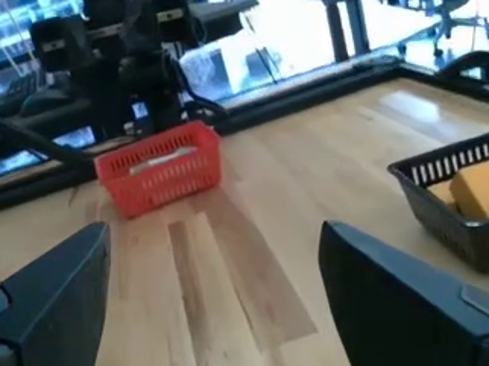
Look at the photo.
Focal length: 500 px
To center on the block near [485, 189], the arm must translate right.
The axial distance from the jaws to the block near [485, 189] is 22.6cm.
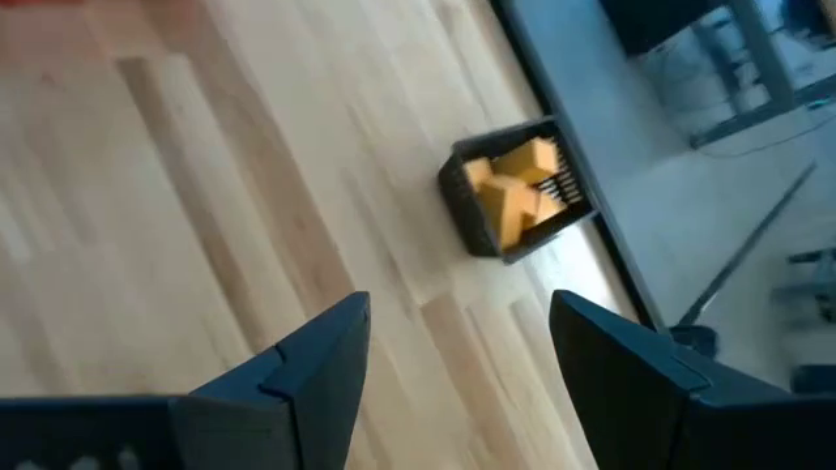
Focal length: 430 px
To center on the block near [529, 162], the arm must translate right.
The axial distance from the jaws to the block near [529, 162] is 30.6cm.
